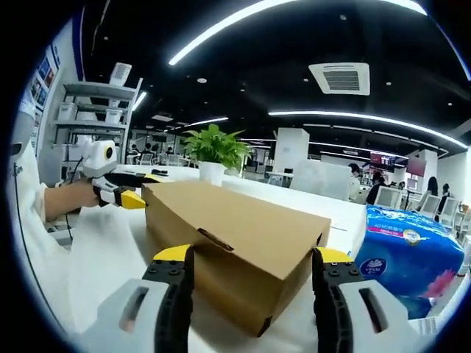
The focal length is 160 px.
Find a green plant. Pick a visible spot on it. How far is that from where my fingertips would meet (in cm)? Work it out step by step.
Where the fingertips would meet: pixel (261, 242), depth: about 12.8 cm
Green plant: pixel (211, 145), depth: about 77.1 cm
Forward = object depth - fingertip depth = 77.1 - 12.8 = 64.3 cm
Right of the fingertips: about -20.0 cm
Down from the fingertips: about -23.0 cm
Straight-line distance = sqrt(forward^2 + right^2 + down^2) = sqrt(64.3^2 + (-20.0)^2 + (-23.0)^2) = 71.2 cm
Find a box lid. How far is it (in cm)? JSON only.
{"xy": [270, 235], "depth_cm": 12.0}
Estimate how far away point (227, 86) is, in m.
3.024
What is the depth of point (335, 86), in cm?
201.2
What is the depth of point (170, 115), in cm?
465.1
